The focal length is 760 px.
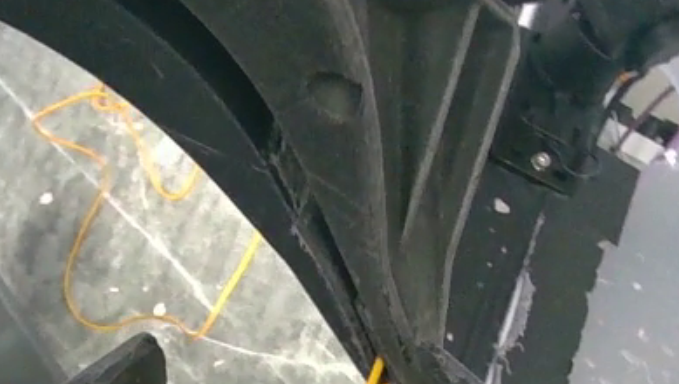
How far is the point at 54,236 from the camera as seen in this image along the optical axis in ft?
1.435

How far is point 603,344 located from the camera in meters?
0.499

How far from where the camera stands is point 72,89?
47.4cm

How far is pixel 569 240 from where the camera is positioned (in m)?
0.522

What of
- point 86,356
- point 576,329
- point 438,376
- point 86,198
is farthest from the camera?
point 576,329

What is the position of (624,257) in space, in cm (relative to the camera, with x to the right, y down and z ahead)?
(19.8, 4.6, 52.9)

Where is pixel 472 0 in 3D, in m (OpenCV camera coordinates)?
(0.023, -0.033, 0.137)

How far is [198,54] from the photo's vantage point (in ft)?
0.366

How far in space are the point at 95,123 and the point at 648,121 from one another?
0.388m

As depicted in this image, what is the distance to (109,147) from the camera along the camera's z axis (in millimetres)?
466

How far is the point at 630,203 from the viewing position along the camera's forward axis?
21.58 inches

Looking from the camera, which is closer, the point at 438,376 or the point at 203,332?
the point at 438,376

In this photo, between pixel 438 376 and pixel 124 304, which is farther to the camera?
pixel 124 304

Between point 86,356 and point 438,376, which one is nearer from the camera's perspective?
point 438,376

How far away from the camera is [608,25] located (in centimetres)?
46.8

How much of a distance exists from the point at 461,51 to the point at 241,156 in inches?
1.77

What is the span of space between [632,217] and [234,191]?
0.469m

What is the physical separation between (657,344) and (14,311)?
0.412 m

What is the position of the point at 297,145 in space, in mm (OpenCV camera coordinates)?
(-7, -7, 119)

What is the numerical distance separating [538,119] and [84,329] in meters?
0.331

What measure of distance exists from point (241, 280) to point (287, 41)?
36.6 cm

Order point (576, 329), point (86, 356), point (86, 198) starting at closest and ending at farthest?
point (86, 356)
point (86, 198)
point (576, 329)

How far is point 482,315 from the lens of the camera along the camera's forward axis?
0.487 metres
